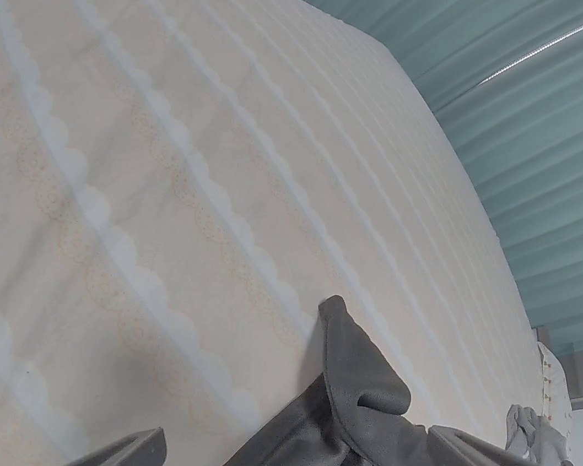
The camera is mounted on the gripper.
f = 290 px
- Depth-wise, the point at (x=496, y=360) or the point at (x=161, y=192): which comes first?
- the point at (x=161, y=192)
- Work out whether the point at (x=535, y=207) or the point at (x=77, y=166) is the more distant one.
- the point at (x=535, y=207)
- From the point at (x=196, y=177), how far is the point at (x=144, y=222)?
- ~5.2 centimeters
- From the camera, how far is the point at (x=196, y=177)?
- ~19.3 centimeters
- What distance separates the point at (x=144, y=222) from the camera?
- ~15.6 centimeters
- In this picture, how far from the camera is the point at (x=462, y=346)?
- ~36.6 centimeters
